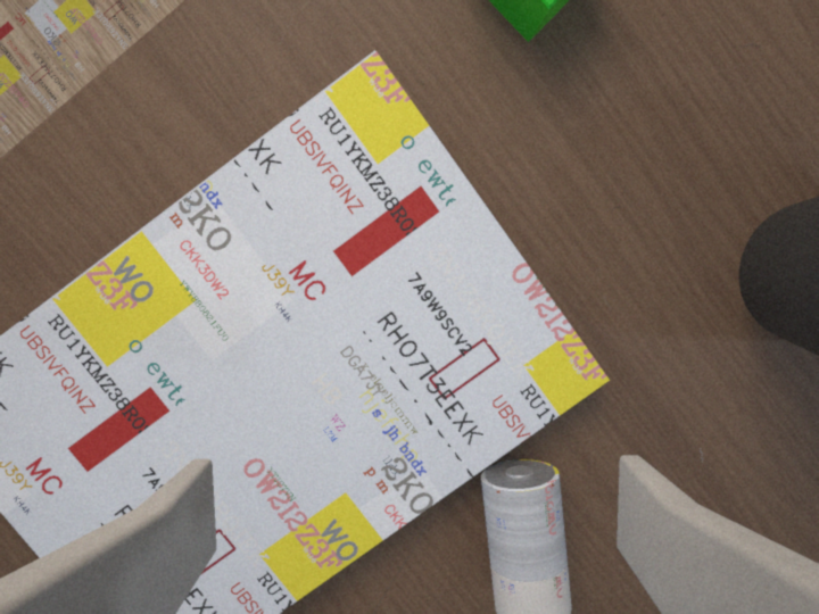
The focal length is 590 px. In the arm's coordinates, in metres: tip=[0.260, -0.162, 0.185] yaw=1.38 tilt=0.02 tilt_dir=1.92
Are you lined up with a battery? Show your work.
Battery: pixel (526, 538)
Going straight down, the gripper lands at: (409, 382)
Gap right in the picture ≈ 0.047 m
Gap up in the picture ≈ -0.060 m
Picture right, in the arm's axes = (cos(yaw), sin(yaw)) = (cos(1.38), sin(1.38)) = (0.190, 0.982)
Picture up, in the arm's axes = (-sin(yaw), cos(yaw)) = (-0.982, 0.190)
Move = gap right × picture right + gap up × picture up = 0.047 × (0.190, 0.982) + (-0.060) × (-0.982, 0.190) = (0.068, 0.035) m
Goal = tip + move = (0.260, -0.162) + (0.068, 0.035) = (0.328, -0.127) m
Length of the move = √(0.068² + 0.035²) = 0.076 m
Lined up (within 0.02 m)? 0.076 ≥ 0.02, so no
